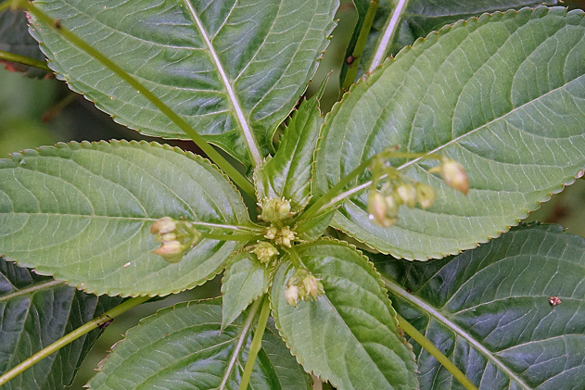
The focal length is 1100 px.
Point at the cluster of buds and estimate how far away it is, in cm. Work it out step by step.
Position in the image: (411, 192)
Opposite edges: (367, 208), (464, 170)
Span in pixels = sqrt((464 - 367)**2 + (208 - 170)**2) = 104 px
Real span ~ 1.2 cm
Depth = focal length * real span / span in pixels = 1100 * 1.2 / 104 = 12.7 cm
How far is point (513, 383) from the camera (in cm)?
16.4
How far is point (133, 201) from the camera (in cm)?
15.5
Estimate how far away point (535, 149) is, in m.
0.153
